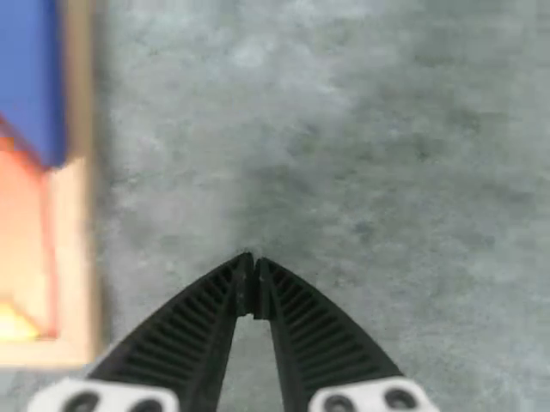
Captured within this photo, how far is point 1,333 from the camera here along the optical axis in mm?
118

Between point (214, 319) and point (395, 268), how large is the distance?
63 mm

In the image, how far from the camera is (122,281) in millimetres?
124

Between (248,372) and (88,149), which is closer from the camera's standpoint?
(88,149)

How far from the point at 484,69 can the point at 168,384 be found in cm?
11.8

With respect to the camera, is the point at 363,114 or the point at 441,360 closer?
the point at 363,114

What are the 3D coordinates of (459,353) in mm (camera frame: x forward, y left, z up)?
(136, -62, -51)

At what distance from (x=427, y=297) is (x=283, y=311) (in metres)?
0.057

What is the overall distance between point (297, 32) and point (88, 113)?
62mm

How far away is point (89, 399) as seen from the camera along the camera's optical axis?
0.233ft

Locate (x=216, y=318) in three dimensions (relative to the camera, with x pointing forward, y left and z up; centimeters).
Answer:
(9.6, 1.7, -2.8)

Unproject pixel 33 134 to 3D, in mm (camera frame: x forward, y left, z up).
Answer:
(106, 68, 20)

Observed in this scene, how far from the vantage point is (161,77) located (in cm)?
11.2

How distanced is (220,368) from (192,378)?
1.8 centimetres

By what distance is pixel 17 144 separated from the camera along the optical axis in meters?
0.106

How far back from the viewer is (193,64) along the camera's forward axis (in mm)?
111

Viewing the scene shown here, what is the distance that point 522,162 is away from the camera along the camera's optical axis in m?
0.121

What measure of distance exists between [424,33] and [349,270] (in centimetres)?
7.5

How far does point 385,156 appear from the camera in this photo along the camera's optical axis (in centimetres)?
11.9

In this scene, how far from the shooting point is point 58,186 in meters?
0.109

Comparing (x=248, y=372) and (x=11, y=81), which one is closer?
(x=11, y=81)
